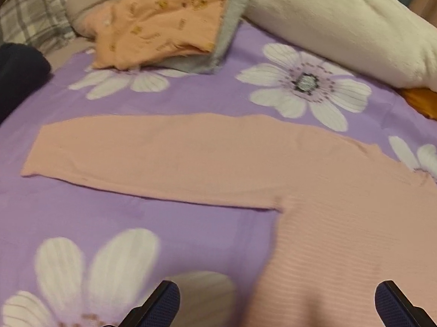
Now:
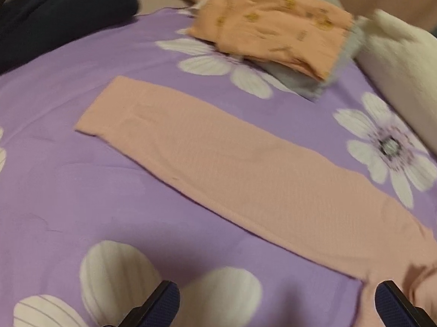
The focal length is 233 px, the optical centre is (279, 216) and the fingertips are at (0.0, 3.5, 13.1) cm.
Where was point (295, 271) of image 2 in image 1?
[188, 217]
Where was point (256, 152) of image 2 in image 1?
[148, 134]
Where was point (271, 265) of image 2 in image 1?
[164, 218]
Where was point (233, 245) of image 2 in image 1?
[131, 212]
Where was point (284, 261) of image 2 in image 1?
[176, 211]
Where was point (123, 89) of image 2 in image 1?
[48, 133]
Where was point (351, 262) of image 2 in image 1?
[256, 195]
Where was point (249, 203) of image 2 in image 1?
[143, 175]
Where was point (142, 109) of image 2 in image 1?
[61, 141]
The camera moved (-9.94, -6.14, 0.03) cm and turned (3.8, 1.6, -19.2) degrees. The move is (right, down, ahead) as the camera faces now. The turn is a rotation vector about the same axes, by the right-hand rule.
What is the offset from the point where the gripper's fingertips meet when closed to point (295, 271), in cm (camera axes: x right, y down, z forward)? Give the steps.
Match in image 1: (188, 217)
Lens distortion: small
Corrected for the turn = (188, 217) rotated by (-3.8, -1.6, 19.2) degrees = (183, 201)
Disparity in x = 183 − 295 = -112 px
Pixels from centre = 183 − 279 = -96 px
Depth = (focal length × move right − pixels from centre × move ahead) ÷ disparity = (233 × (-9.94) − (-96) × 0.03) ÷ (-112) = (-2316.02 − (-2.88)) ÷ (-112) = -2313.14 ÷ (-112) = 20.7 cm
Right of the camera = (x − centre x) × depth ÷ focal length = (295 − 279) × 20.7 ÷ 233 = 1.4 cm
Down from the camera = (y − centre y) × depth ÷ focal length = (271 − 216) × 20.7 ÷ 233 = 4.9 cm
Offset = (right, down, depth) − fingertips = (1.4, 4.9, 20.7) − (0.0, 3.5, 13.1) = (1.4, 1.4, 7.6) cm
Between the fingers? no
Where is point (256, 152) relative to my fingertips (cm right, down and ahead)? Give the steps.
Match in image 1: (148, 134)
Lens distortion: too large to triangulate
Depth by eye ≈ 23.8 cm
Right of the camera ≈ -2.4 cm
Down from the camera ≈ -6.8 cm
Offset = (right, down, depth) − fingertips = (-2.4, -6.8, 23.8) − (0.0, 3.5, 13.1) = (-2.4, -10.3, 10.7) cm
Between the fingers? no
